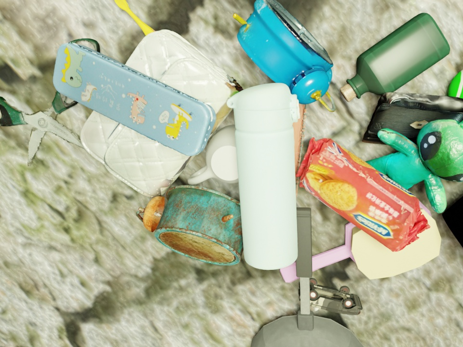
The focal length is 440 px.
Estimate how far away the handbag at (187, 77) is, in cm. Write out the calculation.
Edges: (202, 53), (108, 170)
Actual size across the view ≈ 19.1 cm
Apparent size = √((202 - 108)² + (170 - 53)²) = 150 px
Depth = focal length × actual size / apparent size = 440 × 19.1 / 150 = 56.0 cm
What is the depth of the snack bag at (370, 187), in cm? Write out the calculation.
Edges: (308, 143), (429, 226)
Actual size across the view ≈ 18.6 cm
Apparent size = √((429 - 308)² + (226 - 143)²) = 147 px
Depth = focal length × actual size / apparent size = 440 × 18.6 / 147 = 55.7 cm
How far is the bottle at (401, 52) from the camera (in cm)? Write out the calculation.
Edges: (342, 95), (440, 29)
Actual size across the view ≈ 14.7 cm
Apparent size = √((440 - 342)² + (95 - 29)²) = 118 px
Depth = focal length × actual size / apparent size = 440 × 14.7 / 118 = 54.8 cm
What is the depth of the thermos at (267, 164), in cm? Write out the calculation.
Edges: (259, 85), (279, 269)
Actual size across the view ≈ 21.1 cm
Apparent size = √((279 - 259)² + (269 - 85)²) = 185 px
Depth = focal length × actual size / apparent size = 440 × 21.1 / 185 = 50.2 cm
